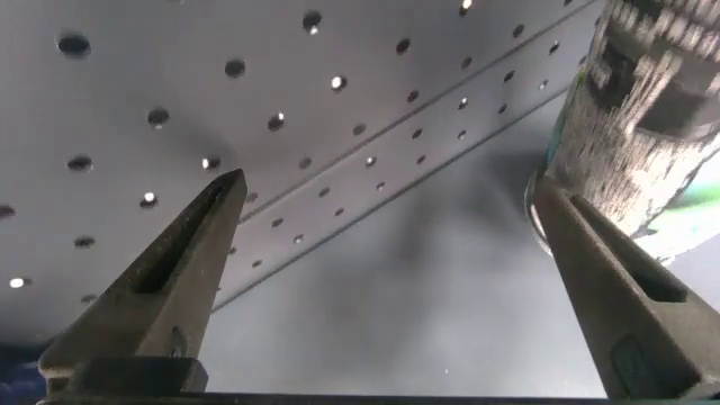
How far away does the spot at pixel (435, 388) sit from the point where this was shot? 16.5 cm
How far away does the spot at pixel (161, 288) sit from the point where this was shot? 8.4 cm
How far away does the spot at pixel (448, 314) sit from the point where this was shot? 17.8 cm
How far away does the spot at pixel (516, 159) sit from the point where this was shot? 19.6 cm
